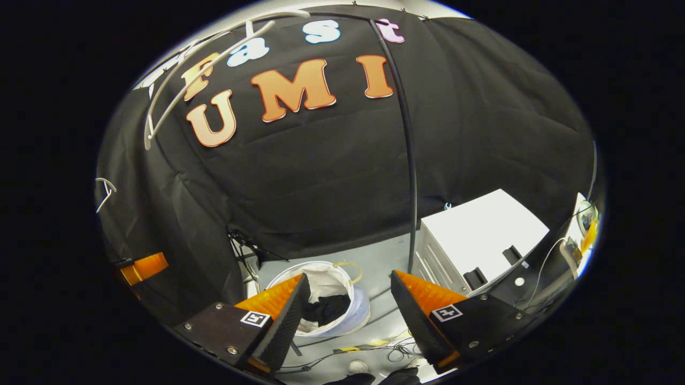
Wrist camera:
Nearer to camera: the white cabinet near <479, 241>, or the spot at pixel <417, 103>?
[a] the spot at pixel <417, 103> [b] the white cabinet near <479, 241>
Answer: b
Compared with the spot at pixel <244, 265>, is the spot at pixel <302, 77> closer to the camera?
[a] Yes [b] No
Answer: a
Please tell me the depth of the clothes near <327, 309> as seen from the camera.
[a] 27.1 inches [b] 56.7 inches
Answer: a
Length of the straight line joining the white cabinet near <479, 241> and the clothes near <327, 309>?
[a] 30.8 inches [b] 16.4 inches
Answer: a
Work out how far the spot at pixel <386, 150> is from the spot at pixel <417, 103>.
[a] 15.7 inches [b] 8.8 inches
Answer: a
